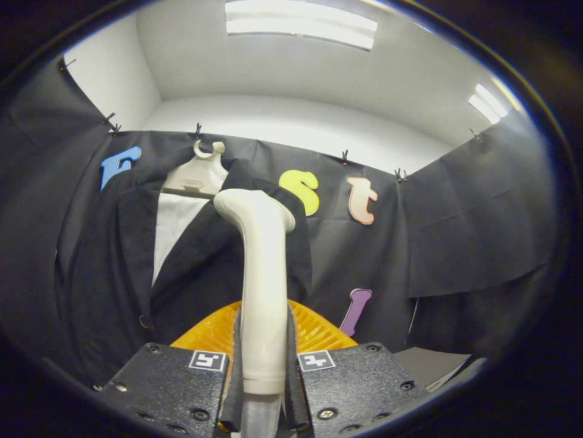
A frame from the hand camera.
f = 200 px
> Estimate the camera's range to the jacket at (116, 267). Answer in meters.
0.180 meters
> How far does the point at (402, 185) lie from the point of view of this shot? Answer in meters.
1.012 meters
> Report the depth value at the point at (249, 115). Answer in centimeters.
130.9 centimeters
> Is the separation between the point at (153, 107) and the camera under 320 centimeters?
yes
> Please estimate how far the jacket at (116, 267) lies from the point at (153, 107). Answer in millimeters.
2210 millimeters
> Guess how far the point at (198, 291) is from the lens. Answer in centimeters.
21.0 centimeters
